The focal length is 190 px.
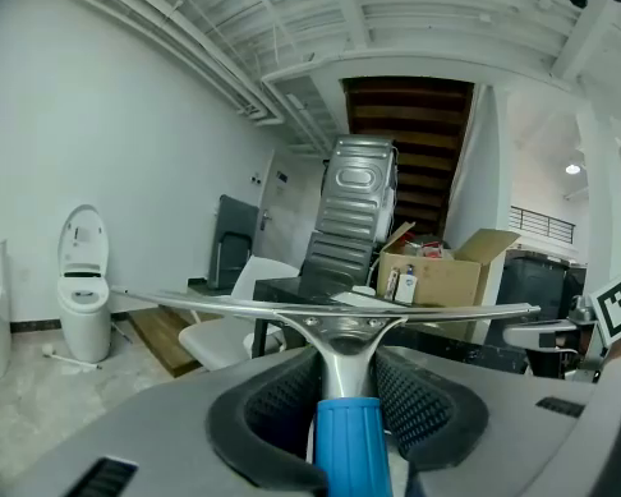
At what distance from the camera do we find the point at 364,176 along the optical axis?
1.388 m

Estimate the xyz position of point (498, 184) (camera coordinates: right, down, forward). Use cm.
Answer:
(126.7, -46.4, 91.2)

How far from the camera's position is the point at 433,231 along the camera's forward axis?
260.2 cm

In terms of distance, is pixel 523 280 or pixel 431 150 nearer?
pixel 523 280

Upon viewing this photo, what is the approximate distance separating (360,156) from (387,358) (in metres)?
1.582

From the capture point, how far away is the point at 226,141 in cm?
223.2

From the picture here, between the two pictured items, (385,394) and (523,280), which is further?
(523,280)

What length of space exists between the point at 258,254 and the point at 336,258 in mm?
1991

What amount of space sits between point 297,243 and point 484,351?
145.77 inches

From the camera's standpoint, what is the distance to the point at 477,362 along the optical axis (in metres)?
0.404

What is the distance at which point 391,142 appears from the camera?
1318 millimetres

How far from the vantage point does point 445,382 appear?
51 millimetres

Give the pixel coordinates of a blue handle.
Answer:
(353, 468)

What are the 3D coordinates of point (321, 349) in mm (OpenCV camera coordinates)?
(4, 52, 93)

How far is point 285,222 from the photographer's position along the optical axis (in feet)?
11.982

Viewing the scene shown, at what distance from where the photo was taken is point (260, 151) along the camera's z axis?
275.7cm

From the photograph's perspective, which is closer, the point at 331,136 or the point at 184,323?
the point at 184,323

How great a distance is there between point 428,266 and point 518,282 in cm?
87.1
